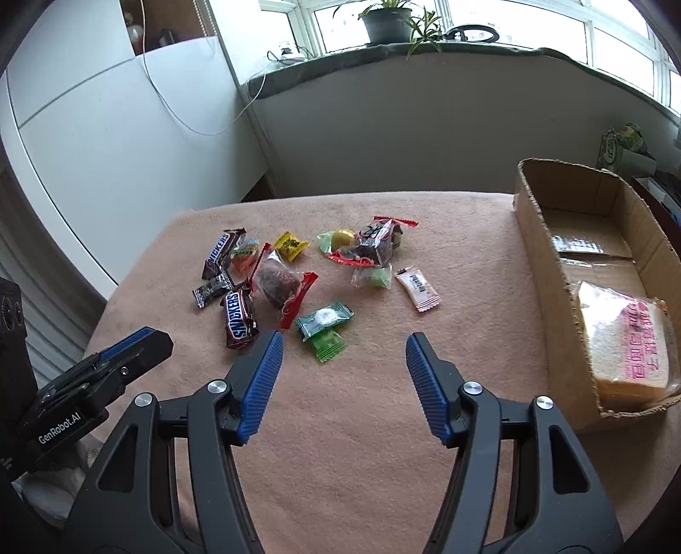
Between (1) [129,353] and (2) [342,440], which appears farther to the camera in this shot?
(2) [342,440]

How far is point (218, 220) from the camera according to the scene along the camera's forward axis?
395 mm

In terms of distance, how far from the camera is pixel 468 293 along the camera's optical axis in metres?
0.205

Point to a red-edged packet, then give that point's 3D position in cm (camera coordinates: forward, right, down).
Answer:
(375, 243), at (22.7, 2.9, -2.2)

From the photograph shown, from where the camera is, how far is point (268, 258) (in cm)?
24.5

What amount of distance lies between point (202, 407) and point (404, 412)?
5.34 inches

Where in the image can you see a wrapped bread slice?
[625,341]

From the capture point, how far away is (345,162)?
0.758m

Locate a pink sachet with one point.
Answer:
(419, 289)

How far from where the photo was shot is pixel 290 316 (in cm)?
22.3

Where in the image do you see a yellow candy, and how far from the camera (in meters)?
(291, 246), 0.286 meters

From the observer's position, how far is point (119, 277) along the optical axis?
377 millimetres

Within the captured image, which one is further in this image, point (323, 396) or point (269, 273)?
point (269, 273)

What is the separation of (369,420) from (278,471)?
0.249ft

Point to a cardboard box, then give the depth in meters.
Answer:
(536, 239), 0.172 meters

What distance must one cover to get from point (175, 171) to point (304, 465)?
0.616 meters

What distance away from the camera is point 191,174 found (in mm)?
536

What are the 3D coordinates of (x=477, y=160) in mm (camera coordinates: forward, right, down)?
(634, 387, -312)

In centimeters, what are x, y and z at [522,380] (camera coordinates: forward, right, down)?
(14.2, 12.8, 7.9)

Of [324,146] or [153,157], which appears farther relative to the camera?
[324,146]

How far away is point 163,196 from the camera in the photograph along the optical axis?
46.8cm

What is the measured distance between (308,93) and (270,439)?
0.762 meters
